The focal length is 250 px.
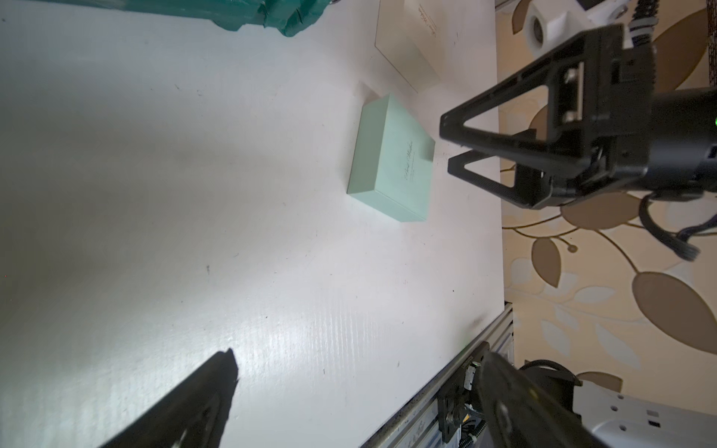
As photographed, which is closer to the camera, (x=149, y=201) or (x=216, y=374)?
(x=216, y=374)

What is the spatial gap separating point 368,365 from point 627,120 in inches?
10.50

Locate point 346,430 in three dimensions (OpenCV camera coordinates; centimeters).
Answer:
(-1.0, 18.3, 23.5)

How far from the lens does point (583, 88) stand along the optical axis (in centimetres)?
14.6

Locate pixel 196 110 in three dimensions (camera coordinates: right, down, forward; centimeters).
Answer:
(-9.8, -6.4, 15.3)

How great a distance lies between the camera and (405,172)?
0.255 meters

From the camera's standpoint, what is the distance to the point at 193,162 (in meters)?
0.151

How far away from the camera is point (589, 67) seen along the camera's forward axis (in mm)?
145

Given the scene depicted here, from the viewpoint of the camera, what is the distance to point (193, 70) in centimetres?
15.2

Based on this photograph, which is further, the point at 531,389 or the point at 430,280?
the point at 430,280

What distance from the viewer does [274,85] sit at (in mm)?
190

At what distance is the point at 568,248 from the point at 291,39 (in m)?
0.677

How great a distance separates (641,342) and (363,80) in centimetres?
70.8

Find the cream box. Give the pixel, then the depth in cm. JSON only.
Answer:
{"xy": [407, 50], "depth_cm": 27.5}

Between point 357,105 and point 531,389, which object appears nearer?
point 531,389

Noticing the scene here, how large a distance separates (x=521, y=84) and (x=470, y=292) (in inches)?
14.33

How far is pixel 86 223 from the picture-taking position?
120 mm

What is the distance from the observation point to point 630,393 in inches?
20.16
